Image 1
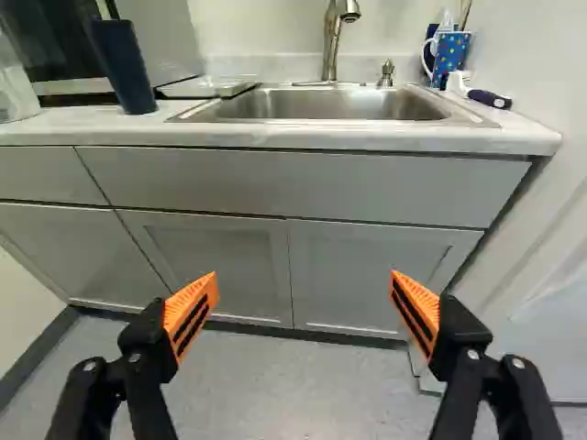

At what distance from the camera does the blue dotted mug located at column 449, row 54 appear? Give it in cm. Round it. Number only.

58

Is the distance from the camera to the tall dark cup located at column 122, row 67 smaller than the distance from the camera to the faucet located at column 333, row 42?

yes

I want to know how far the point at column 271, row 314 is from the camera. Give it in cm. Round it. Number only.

73

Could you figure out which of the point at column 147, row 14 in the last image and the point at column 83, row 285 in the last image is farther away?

point at column 83, row 285 in the last image

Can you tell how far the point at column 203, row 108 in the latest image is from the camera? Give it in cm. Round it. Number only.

49

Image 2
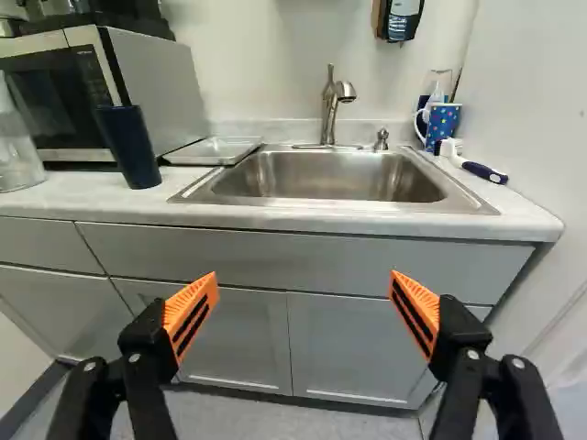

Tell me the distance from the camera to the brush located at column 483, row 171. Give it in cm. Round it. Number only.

48

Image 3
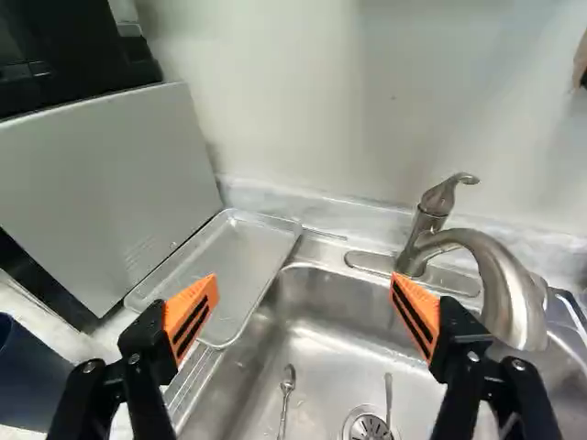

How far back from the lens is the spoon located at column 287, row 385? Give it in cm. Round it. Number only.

45

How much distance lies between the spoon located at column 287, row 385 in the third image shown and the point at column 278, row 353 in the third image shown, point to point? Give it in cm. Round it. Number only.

6

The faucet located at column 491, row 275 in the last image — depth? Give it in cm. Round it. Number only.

20

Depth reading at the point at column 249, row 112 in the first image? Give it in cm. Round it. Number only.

64

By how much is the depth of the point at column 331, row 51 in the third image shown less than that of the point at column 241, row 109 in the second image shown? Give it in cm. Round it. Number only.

47

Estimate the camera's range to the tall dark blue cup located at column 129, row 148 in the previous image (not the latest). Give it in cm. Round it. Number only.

42

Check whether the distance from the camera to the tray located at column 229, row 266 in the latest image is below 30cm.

no

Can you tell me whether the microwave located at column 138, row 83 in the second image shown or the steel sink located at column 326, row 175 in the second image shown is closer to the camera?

microwave

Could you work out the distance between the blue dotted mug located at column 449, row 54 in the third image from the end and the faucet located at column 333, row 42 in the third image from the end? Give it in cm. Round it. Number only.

32

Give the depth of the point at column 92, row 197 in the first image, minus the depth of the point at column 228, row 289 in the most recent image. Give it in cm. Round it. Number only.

9

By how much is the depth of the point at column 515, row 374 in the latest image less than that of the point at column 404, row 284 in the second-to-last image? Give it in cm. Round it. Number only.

6

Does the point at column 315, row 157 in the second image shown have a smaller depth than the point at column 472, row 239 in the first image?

no

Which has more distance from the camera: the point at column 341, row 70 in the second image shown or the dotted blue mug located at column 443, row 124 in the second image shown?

point at column 341, row 70 in the second image shown

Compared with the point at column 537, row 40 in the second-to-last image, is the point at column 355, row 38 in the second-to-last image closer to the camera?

no

